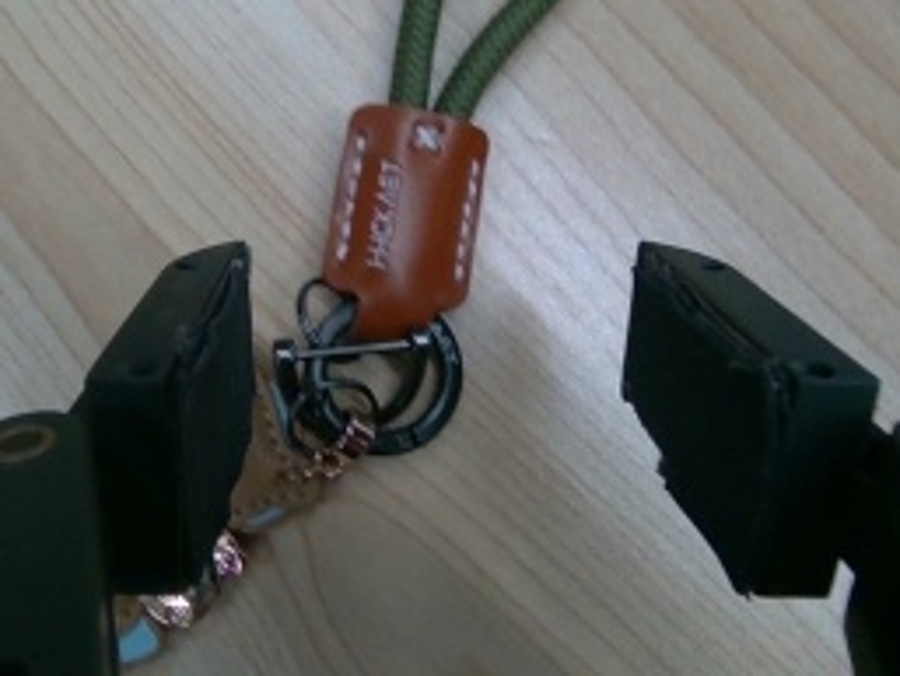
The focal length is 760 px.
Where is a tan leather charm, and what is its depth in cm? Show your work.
Pixel: (407, 201)
Edge pixels: (387, 339), (419, 113)
Span in pixels = √((419 - 387)² + (339 - 113)²) = 228 px
Actual span ≈ 3.9 cm
Distance = focal length · actual span / span in pixels = 760 · 3.9 / 228 = 13.0 cm
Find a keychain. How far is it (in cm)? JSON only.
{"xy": [390, 281], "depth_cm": 12.7}
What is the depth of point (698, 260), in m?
0.092
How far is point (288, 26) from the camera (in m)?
0.146
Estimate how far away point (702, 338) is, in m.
0.080
